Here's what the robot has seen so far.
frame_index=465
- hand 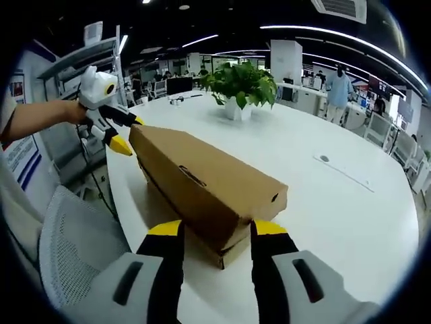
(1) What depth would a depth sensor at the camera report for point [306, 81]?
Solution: Roughly 388.0 cm from the viewpoint.
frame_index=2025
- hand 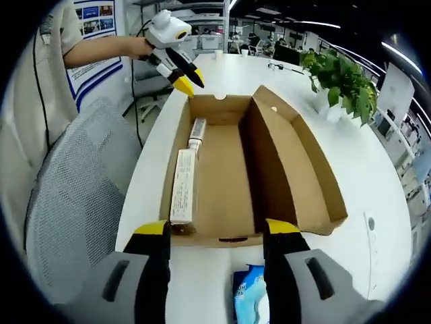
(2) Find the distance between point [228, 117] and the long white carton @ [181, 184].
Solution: roughly 22.2 cm
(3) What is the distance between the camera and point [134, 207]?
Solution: It's about 22.3 cm away.
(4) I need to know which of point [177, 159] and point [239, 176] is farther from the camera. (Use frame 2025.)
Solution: That would be point [239, 176].
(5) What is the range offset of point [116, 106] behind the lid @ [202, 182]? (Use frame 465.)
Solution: Around 12.1 cm, I think.
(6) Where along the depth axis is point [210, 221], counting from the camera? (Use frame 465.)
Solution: Approximately 11.0 cm.
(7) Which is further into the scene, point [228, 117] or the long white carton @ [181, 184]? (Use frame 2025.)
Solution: My answer is point [228, 117].
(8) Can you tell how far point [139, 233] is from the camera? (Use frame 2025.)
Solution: Somewhere near 8.0 cm.
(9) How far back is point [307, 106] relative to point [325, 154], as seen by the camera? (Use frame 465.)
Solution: That's about 198.1 cm.
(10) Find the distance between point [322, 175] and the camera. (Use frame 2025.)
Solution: Approximately 23.8 cm.
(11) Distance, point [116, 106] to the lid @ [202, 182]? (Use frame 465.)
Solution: 28.3 cm or so.
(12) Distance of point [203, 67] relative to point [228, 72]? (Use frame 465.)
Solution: About 636.5 cm.
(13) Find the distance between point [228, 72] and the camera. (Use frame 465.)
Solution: Roughly 50.6 cm.
